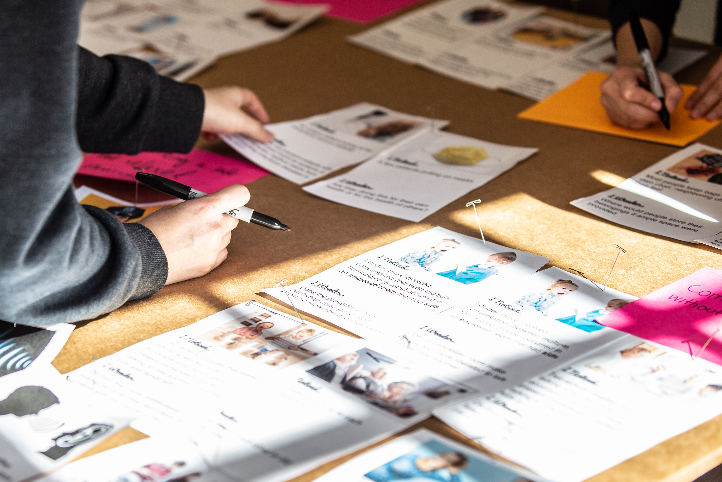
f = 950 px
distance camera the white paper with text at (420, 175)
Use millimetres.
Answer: That's 857 millimetres.
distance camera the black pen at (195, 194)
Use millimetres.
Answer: I'd say 760 millimetres.
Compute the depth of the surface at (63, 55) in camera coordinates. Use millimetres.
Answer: Depth: 585 millimetres.
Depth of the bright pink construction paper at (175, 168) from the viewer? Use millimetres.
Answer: Roughly 893 millimetres.
